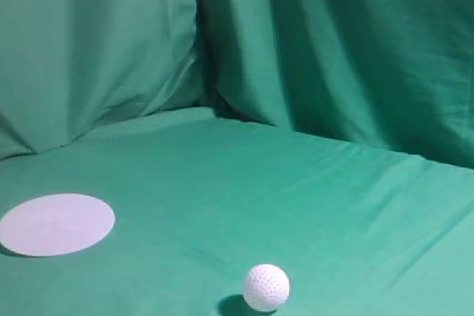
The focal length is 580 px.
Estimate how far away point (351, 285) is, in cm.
52.8
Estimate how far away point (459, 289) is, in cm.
51.5
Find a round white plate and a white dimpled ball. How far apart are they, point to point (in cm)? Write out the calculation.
Round white plate: at (52, 225), depth ≈ 63.8 cm
White dimpled ball: at (267, 284), depth ≈ 47.4 cm
Offset across the image ≈ 25.2 cm
Depth offset = 63.8 - 47.4 = 16.4 cm
Total distance = √(offset across the image² + depth offset²) = √(25.2² + 16.4²) = 30.1 cm
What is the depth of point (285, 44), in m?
0.900
